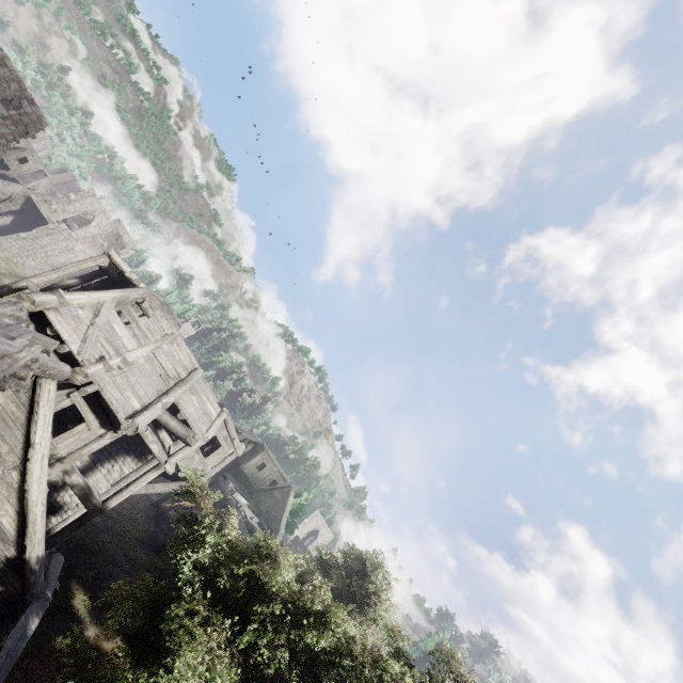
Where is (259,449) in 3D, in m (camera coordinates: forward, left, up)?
(36.53, 8.73, -11.59)

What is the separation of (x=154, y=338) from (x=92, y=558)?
11059mm

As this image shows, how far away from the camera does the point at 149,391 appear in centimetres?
1305

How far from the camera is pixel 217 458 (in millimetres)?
17484

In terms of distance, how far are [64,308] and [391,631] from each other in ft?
45.7

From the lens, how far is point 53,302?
35.1 feet

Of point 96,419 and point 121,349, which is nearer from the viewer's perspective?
point 96,419

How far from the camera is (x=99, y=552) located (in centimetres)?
1686

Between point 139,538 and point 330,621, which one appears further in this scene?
point 139,538

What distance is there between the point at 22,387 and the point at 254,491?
76.3 ft

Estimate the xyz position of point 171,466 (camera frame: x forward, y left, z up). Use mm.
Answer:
(14055, 7005, -5161)

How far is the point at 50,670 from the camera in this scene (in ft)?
35.7

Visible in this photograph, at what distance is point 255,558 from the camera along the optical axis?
26.3 ft

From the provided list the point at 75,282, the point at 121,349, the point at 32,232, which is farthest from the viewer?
the point at 32,232

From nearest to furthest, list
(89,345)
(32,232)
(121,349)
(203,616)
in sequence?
(203,616), (89,345), (121,349), (32,232)

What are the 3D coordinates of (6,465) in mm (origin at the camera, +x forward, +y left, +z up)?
(7641, 7485, -2782)

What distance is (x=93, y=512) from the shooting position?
1307cm

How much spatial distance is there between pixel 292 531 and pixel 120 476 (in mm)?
27960

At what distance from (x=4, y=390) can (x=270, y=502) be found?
23921mm

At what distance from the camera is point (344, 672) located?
8688mm

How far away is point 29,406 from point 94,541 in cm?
1345

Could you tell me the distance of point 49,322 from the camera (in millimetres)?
10812
